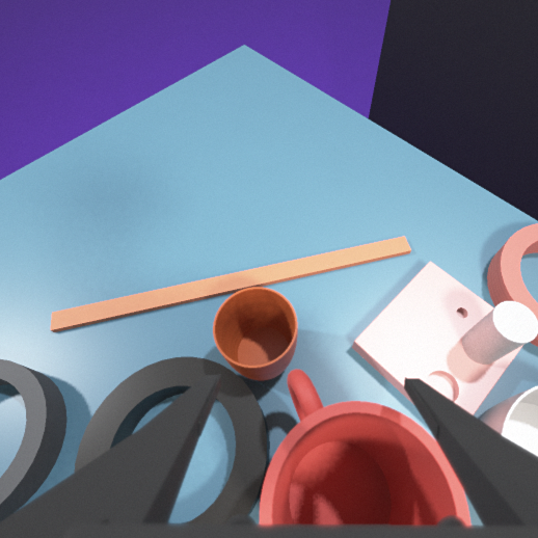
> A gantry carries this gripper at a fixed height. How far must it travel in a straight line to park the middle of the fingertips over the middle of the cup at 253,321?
0.06 metres.
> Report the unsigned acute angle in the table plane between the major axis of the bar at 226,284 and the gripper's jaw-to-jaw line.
14 degrees.
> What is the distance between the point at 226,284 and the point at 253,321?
0.04 metres.
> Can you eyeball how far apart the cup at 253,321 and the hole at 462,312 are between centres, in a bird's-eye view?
0.15 metres.
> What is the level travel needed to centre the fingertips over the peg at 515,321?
0.13 metres.
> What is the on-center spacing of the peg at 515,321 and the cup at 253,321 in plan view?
0.16 metres.
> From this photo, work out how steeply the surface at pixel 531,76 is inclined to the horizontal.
90 degrees.
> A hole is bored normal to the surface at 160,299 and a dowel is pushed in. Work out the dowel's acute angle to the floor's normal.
1 degree.
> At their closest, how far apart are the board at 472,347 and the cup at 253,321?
0.04 metres.
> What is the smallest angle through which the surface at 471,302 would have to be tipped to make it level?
0 degrees.
